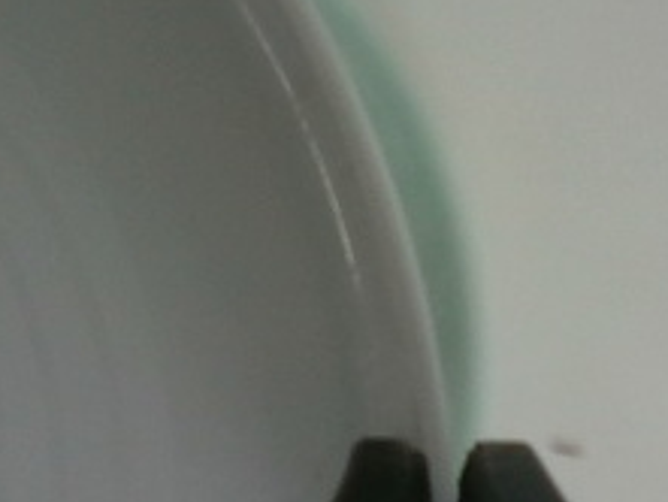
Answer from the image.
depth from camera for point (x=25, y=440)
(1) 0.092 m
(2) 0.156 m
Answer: 2
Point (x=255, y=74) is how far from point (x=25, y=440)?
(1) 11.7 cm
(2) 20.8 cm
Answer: 1
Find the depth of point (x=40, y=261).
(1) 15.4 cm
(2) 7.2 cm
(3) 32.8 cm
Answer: 1
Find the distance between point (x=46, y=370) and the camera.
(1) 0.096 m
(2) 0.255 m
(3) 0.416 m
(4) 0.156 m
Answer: 4
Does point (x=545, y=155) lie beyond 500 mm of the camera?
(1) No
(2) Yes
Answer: 1
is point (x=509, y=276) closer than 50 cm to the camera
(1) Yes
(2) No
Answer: 1
